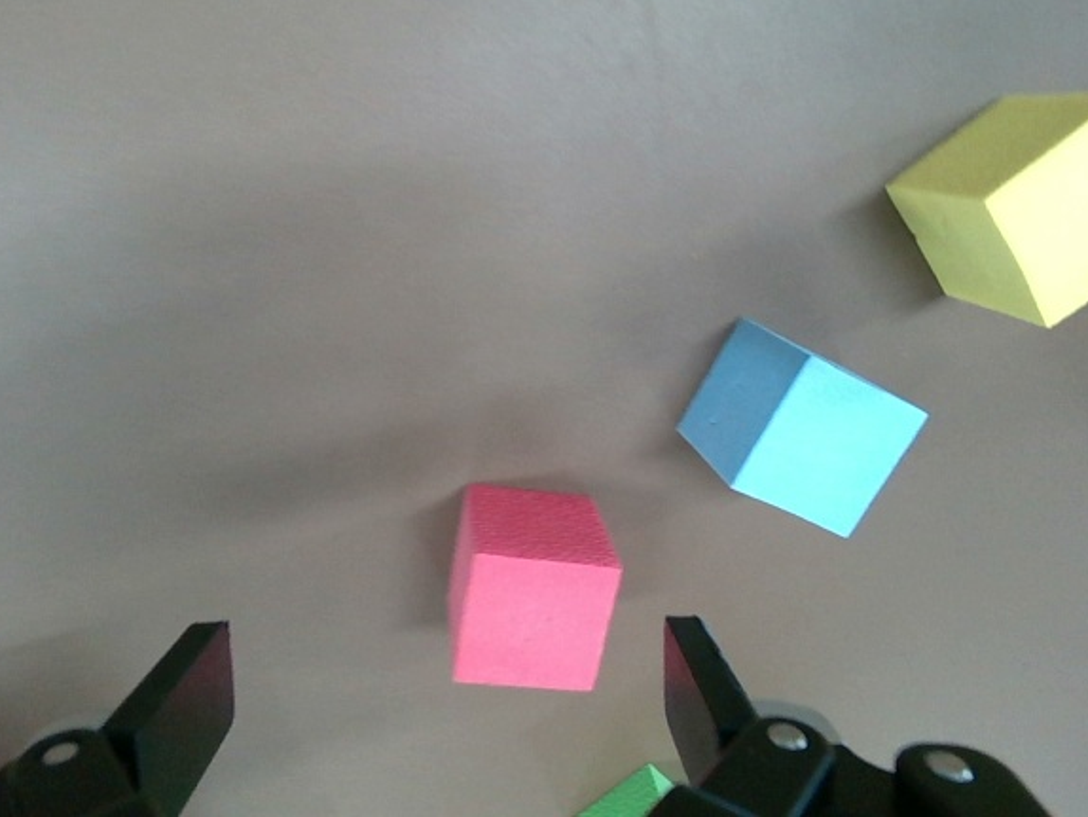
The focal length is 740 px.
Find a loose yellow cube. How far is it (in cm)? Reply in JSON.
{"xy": [1009, 203], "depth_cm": 25.8}
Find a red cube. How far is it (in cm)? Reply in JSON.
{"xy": [533, 584], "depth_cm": 28.9}
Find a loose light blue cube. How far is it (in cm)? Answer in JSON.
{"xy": [800, 429], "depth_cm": 27.8}
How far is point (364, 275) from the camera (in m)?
0.30
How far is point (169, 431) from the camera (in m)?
0.32
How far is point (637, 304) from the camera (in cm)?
32.0
